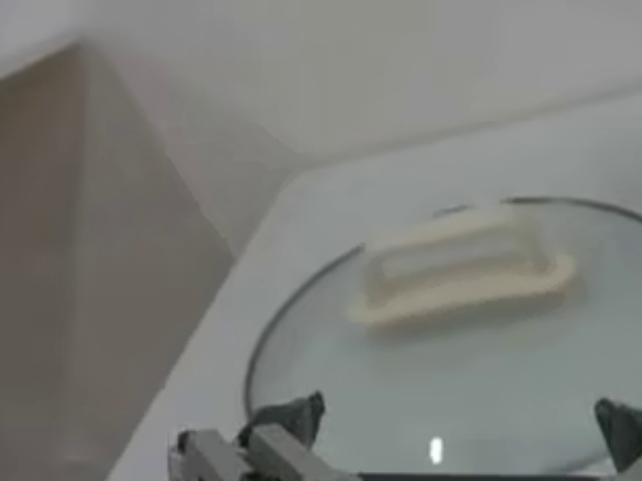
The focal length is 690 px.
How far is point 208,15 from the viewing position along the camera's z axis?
2.350 ft

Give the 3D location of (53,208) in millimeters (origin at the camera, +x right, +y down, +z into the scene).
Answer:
(-313, -39, 881)

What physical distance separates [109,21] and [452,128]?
0.37 m

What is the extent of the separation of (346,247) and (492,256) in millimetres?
195

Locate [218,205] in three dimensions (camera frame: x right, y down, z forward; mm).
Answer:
(-114, -40, 824)

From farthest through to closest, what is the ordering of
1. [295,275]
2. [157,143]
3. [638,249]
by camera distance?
[157,143], [295,275], [638,249]

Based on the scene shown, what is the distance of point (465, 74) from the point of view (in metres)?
0.68

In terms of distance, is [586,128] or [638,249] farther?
[586,128]

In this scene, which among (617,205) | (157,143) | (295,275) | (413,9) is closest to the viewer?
(617,205)

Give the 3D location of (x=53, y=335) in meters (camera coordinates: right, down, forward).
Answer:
(-0.351, 0.127, 0.986)

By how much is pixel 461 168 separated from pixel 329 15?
20.5 cm

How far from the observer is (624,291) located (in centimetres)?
38.6

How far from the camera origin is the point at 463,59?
2.200ft

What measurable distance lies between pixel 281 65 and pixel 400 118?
133 millimetres

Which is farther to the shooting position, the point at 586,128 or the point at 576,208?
the point at 586,128

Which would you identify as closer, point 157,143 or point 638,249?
point 638,249

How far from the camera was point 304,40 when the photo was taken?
2.308 ft

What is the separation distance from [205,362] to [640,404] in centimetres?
29.2

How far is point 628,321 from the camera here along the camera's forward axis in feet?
1.19

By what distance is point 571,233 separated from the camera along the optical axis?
458 mm

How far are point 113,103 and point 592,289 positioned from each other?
0.58m

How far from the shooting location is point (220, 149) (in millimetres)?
787

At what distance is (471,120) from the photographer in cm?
69.6
